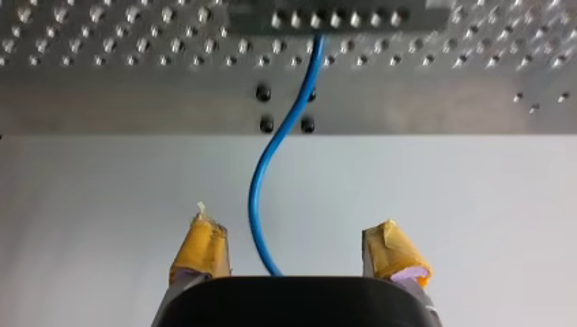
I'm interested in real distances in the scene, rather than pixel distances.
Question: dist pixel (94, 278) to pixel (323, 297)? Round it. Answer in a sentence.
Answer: Measured in 3D, the distance from pixel (94, 278) to pixel (323, 297) is 0.34 meters.

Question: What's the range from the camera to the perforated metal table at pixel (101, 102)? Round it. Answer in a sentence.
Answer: Relative to the camera, the perforated metal table at pixel (101, 102) sits at a depth of 0.28 meters.

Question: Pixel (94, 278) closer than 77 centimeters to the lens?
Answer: yes

